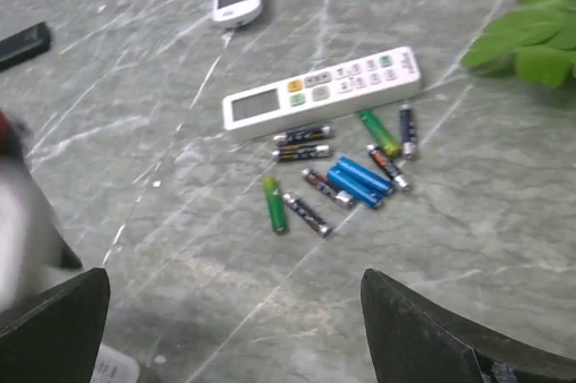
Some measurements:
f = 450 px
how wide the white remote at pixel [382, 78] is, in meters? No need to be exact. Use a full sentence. A gripper closing on the white remote at pixel [382, 78] needs an opening of about 0.04 m.
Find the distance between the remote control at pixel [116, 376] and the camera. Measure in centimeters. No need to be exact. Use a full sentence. The depth of the remote control at pixel [116, 376] is 29 cm.
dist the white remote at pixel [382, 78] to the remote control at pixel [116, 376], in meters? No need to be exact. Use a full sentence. The actual distance between the white remote at pixel [382, 78] and the remote control at pixel [116, 376] is close to 0.28 m.
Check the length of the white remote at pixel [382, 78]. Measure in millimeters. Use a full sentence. The overall length of the white remote at pixel [382, 78] works out to 147 mm.
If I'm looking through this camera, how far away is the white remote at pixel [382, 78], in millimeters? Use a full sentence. The white remote at pixel [382, 78] has a depth from the camera of 325 mm.
